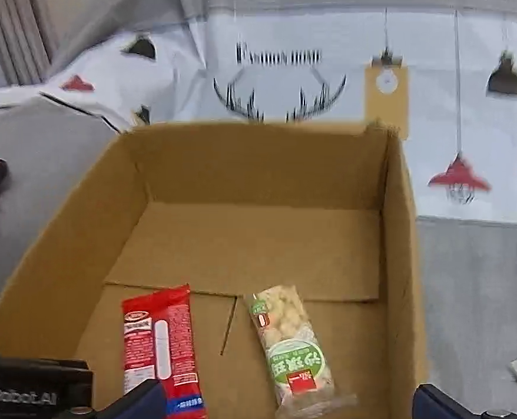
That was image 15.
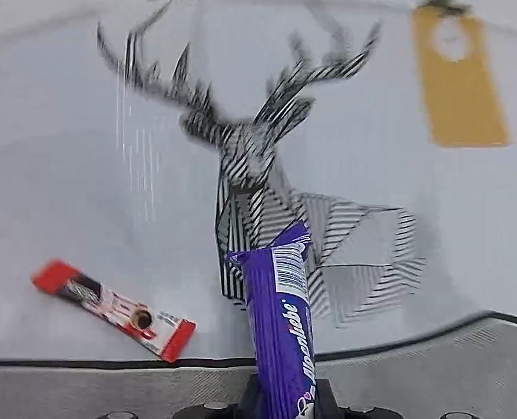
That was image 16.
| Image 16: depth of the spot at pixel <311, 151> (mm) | 253 |
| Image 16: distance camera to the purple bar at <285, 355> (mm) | 129 |
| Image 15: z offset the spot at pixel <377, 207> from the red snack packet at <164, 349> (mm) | 119 |
